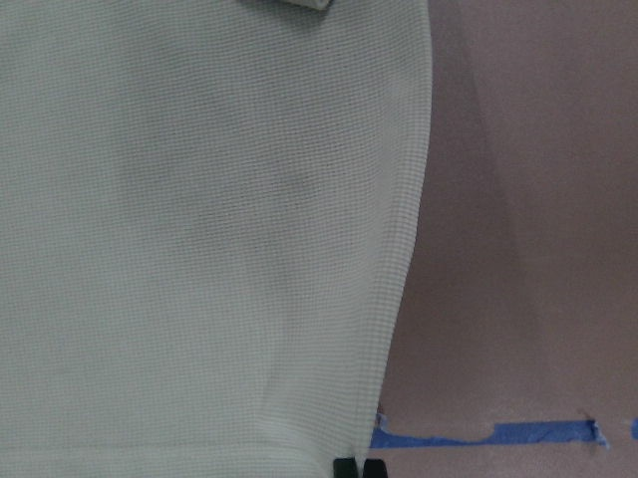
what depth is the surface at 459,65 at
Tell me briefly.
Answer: I'd estimate 8.2 inches.
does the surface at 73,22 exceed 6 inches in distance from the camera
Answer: Yes
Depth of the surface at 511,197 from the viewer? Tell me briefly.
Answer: Its depth is about 8.2 inches.
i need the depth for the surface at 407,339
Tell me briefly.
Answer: It's roughly 8.5 inches from the lens.
